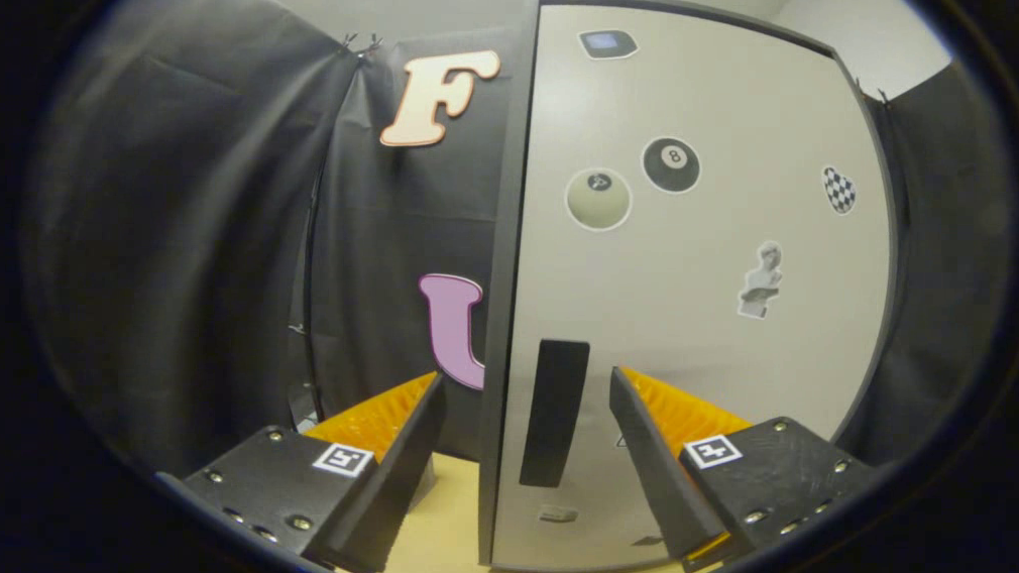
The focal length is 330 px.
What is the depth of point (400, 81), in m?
0.67
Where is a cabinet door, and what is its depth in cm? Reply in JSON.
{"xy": [702, 273], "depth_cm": 20.3}
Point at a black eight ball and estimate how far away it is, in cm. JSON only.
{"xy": [671, 164], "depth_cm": 21.3}
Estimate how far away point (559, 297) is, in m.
0.21
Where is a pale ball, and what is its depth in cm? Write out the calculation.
Location: (598, 199)
Endpoints: (567, 200), (630, 200)
Size in pixels = 630 − 567 = 63 px
Actual size ≈ 4.3 cm
Depth = focal length × actual size ÷ size in pixels = 330 × 4.3 ÷ 63 = 22.5 cm
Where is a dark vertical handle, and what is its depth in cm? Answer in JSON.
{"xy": [554, 412], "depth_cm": 20.3}
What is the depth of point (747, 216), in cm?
20.2
